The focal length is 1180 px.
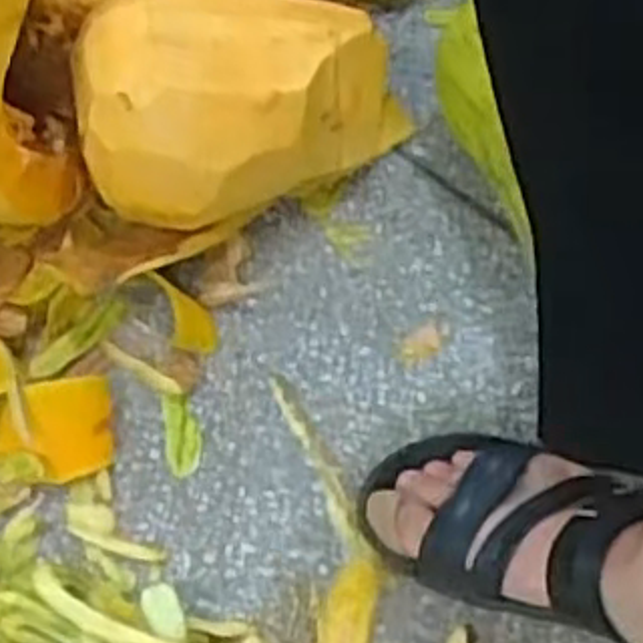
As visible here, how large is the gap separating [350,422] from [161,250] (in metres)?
0.15

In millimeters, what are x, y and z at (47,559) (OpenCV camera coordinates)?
(-148, 128, 634)

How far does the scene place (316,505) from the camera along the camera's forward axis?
0.65 meters

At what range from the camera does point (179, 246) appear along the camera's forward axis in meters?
0.69

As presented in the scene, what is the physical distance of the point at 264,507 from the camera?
653mm

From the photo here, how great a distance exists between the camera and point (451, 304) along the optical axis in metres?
0.70

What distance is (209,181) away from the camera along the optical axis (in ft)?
2.10

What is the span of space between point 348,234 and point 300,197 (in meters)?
0.04

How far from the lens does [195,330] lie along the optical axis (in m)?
0.68

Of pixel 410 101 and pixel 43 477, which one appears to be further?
pixel 410 101

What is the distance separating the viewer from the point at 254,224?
0.72 m

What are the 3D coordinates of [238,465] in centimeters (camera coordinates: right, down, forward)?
(-4.7, 8.0, 66.5)

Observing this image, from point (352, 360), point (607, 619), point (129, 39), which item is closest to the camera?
point (607, 619)

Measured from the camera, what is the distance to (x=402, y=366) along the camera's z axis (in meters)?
0.69

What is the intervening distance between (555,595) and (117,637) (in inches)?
8.59

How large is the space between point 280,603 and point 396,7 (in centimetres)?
39.6

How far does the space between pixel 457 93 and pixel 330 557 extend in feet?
0.89

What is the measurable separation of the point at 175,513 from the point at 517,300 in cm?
23.4

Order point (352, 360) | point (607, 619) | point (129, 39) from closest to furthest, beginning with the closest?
point (607, 619) < point (129, 39) < point (352, 360)

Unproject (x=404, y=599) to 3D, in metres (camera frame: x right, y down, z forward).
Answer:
(0.043, 0.145, 0.627)

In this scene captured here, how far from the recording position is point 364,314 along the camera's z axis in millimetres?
699

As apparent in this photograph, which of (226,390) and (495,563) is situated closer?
(495,563)
